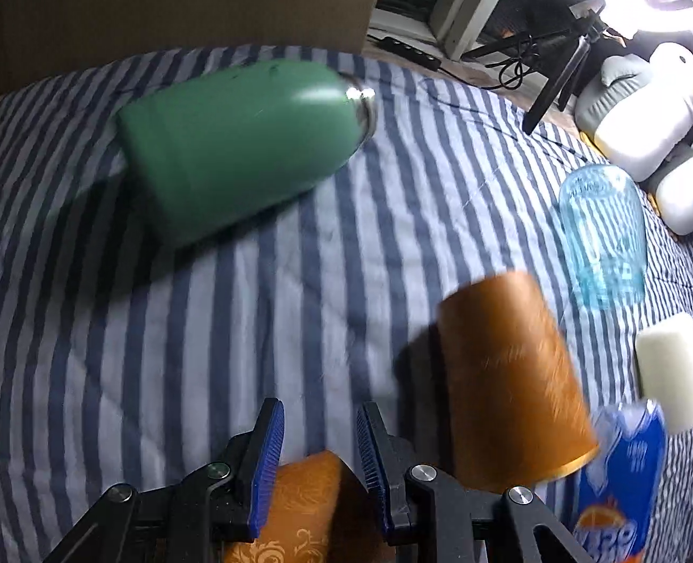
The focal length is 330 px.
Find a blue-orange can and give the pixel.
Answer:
(622, 497)

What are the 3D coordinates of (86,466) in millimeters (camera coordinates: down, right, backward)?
(83, -122, -99)

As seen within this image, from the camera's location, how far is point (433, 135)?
232 mm

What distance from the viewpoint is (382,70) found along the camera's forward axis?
9.64 inches

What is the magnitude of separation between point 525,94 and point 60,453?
1.891 feet

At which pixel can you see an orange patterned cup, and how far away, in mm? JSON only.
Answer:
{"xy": [308, 535], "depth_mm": 68}

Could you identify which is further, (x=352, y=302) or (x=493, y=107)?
(x=493, y=107)

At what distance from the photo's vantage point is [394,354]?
15.8 cm

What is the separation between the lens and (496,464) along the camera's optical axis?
0.326ft

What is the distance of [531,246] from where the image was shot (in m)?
0.214

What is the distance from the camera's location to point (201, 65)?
0.689 ft

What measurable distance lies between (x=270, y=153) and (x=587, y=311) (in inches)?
9.82

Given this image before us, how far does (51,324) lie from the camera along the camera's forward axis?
119 millimetres

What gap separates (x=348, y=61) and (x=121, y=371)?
11.16 inches

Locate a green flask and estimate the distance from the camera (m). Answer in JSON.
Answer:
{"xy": [239, 141], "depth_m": 0.118}

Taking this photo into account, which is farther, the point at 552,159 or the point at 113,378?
the point at 552,159

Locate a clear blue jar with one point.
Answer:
(603,234)

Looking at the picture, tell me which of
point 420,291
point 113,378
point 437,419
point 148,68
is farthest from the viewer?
point 148,68

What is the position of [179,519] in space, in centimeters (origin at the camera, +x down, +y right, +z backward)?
(5.0, -3.5, -4.9)

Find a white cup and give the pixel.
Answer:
(673,372)

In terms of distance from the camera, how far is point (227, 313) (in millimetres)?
146

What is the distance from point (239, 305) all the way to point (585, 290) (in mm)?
244
